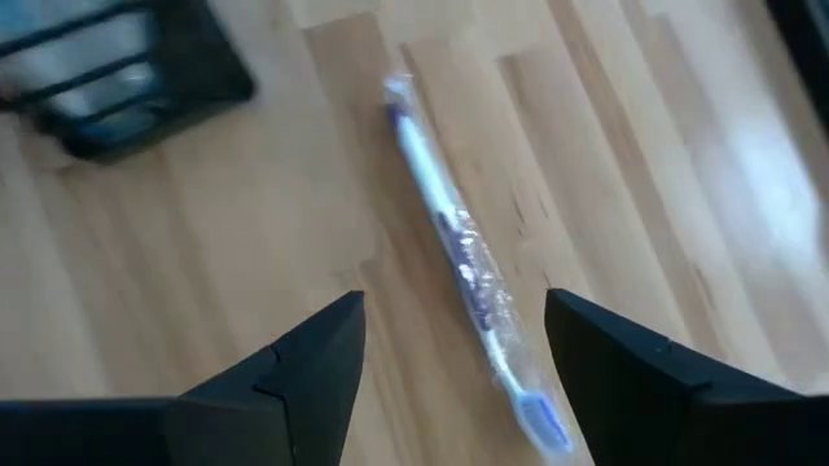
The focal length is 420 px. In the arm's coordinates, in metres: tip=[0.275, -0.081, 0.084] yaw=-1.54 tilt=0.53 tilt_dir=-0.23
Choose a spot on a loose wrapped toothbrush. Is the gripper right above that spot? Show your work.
Loose wrapped toothbrush: pixel (466, 272)
Going straight down, the gripper lands at: (416, 300)
Gap right in the picture ≈ 0.024 m
Gap up in the picture ≈ 0.013 m
Picture right, in the arm's axes = (cos(yaw), sin(yaw)) = (cos(-1.54), sin(-1.54)) = (0.031, -1.000)
Picture up, in the arm's axes = (-sin(yaw), cos(yaw)) = (1.000, 0.031)
Move = gap right × picture right + gap up × picture up = 0.024 × (0.031, -1.000) + 0.013 × (1.000, 0.031) = (0.014, -0.024) m
New position = tip + move = (0.275, -0.081) + (0.014, -0.024) = (0.289, -0.105) m
Length of the move = √(0.014² + (-0.024)²) = 0.028 m
Lined up (within 0.02 m)? 0.028 ≥ 0.02, so no
